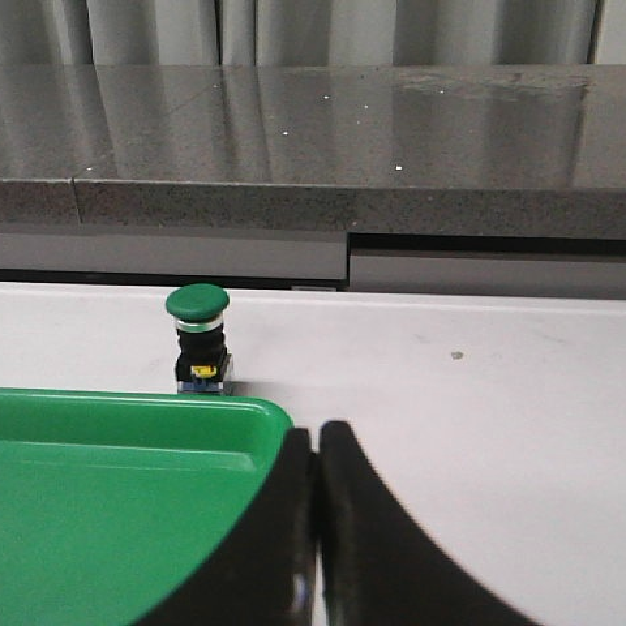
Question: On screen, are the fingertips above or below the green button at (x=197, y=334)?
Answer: Below

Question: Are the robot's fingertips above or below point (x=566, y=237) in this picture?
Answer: Below

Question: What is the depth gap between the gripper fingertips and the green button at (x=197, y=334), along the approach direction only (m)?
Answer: 0.252

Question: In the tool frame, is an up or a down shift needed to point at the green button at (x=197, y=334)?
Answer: down

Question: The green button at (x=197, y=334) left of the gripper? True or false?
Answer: True

